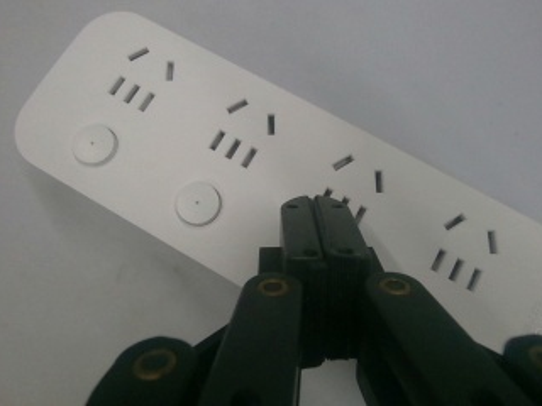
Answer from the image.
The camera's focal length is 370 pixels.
The range from the camera to the spot at pixel [500, 308] is 11.5 cm.
Straight-line distance, the spot at pixel [141, 281] to the power strip at [168, 153]: 5.6 cm.
Measured from the camera, the spot at pixel [380, 75] is 16.7 cm away.
